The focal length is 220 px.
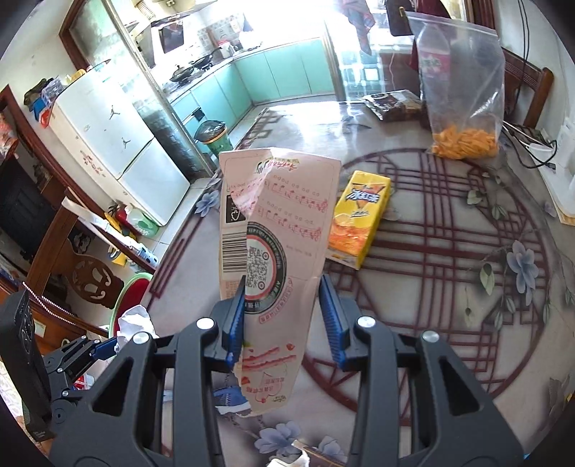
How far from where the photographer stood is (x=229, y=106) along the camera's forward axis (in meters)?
2.24

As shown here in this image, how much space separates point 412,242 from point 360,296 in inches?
3.93

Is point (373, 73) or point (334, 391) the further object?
point (373, 73)

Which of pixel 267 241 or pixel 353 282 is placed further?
pixel 353 282

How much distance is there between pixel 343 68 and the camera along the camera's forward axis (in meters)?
0.83

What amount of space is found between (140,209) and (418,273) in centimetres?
192.5

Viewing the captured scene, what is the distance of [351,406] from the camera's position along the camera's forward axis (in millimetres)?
167

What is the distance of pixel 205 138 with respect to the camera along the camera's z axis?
1805mm

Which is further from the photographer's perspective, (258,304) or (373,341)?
(258,304)

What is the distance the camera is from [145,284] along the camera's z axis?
0.49 metres

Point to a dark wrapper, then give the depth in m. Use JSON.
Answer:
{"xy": [394, 104], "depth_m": 0.395}

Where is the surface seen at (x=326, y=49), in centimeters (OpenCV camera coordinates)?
(18.0, -79.6, 75.6)

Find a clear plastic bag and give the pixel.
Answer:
[464,90]

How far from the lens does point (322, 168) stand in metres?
0.12

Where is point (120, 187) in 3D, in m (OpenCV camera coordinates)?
(-1.275, -0.290, 1.329)

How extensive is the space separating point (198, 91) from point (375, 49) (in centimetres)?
177.7

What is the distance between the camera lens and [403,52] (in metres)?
0.63

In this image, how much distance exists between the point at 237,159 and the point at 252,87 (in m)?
2.88

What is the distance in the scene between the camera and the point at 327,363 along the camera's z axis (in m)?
0.20
